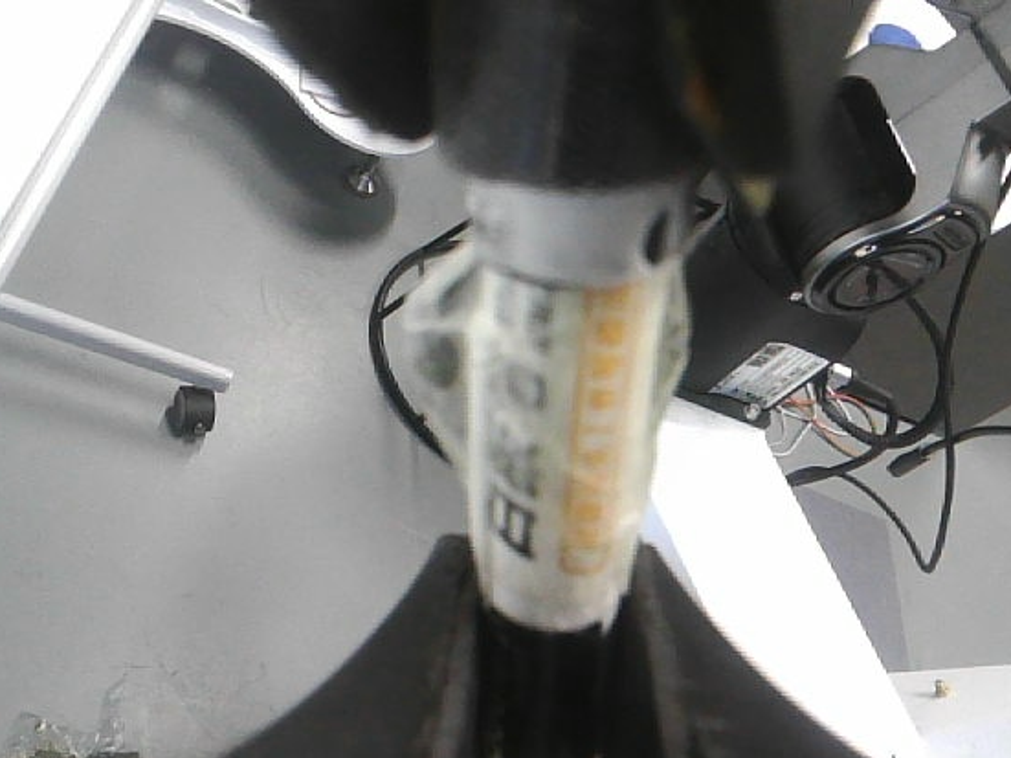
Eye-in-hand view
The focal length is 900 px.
the caster wheel at pixel (191, 412) width, estimated:
2.2 inches
